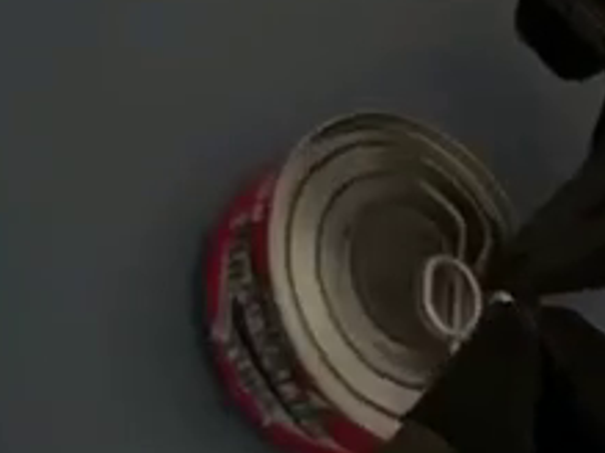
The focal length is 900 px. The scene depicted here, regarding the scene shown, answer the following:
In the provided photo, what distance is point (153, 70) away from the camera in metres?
0.244

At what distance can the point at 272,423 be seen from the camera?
0.215 m

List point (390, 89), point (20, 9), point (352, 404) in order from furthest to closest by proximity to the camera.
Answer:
point (390, 89)
point (20, 9)
point (352, 404)

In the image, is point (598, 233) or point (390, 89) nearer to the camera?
point (598, 233)

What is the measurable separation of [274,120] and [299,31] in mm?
35

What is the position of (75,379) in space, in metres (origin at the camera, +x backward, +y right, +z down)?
(-0.205, -0.048, 0.033)

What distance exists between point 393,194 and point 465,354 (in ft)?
0.442

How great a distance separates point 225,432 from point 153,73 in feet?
0.310

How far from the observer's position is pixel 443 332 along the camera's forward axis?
21.3cm

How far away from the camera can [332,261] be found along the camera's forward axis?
0.683ft

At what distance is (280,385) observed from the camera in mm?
205

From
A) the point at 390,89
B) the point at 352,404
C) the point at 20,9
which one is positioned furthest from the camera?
the point at 390,89

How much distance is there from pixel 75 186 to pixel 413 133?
0.082m

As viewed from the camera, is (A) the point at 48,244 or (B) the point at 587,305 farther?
(B) the point at 587,305

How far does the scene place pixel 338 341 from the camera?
0.201m

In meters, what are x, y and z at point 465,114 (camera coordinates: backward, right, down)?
(-0.303, 0.056, -0.038)

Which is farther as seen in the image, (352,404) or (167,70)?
(167,70)

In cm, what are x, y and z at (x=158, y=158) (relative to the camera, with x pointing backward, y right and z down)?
(-23.6, -3.5, -1.7)

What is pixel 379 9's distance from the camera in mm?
301

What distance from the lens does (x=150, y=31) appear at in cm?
24.8

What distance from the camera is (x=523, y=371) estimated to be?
0.085 metres

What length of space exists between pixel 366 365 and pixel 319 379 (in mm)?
12

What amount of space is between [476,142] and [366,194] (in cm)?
9.6
